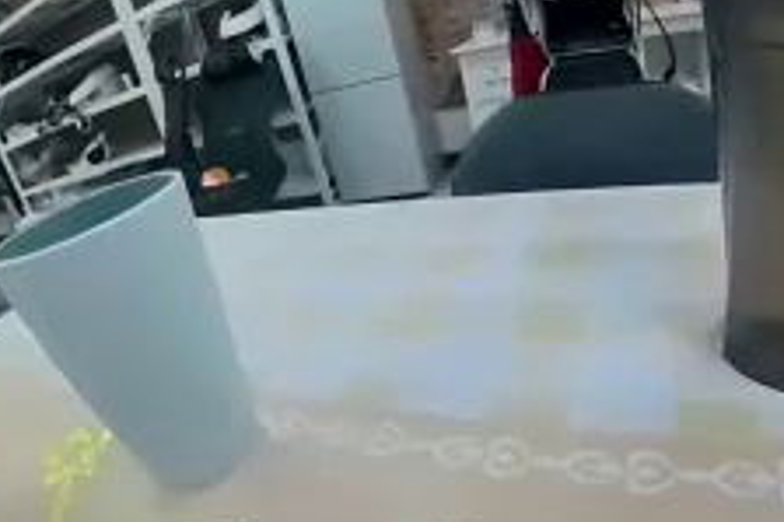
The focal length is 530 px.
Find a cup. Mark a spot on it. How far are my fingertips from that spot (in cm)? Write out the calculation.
Where the fingertips would meet: at (309, 520), depth ≈ 10.7 cm
Cup: at (113, 289), depth ≈ 16.6 cm
Forward = object depth - fingertip depth = 16.6 - 10.7 = 5.9 cm
Right of the fingertips ≈ -6.8 cm
Down from the fingertips ≈ -4.7 cm
Distance = √(forward² + right² + down²) = √(5.9² + (-6.8)² + (-4.7)²) = 10.2 cm
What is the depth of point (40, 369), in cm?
37.8
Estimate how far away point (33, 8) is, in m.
2.991
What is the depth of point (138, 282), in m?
0.170
